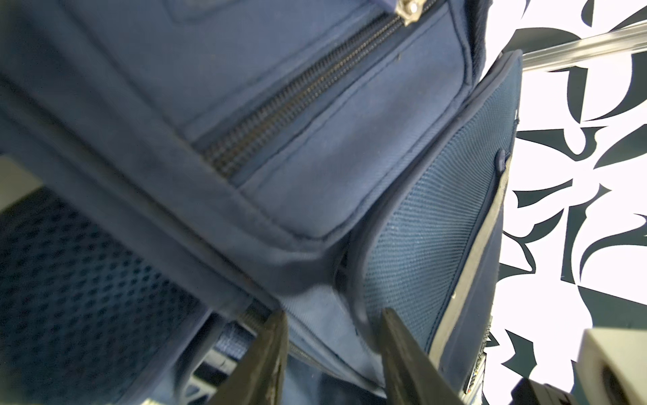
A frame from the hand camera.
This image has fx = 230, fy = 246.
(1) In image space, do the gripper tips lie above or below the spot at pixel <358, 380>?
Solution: above
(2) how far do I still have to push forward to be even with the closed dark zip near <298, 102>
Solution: 0.008 m
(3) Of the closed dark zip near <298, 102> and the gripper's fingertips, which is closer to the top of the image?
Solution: the closed dark zip near <298, 102>
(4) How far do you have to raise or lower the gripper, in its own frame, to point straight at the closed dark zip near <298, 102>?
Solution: up 0.081 m
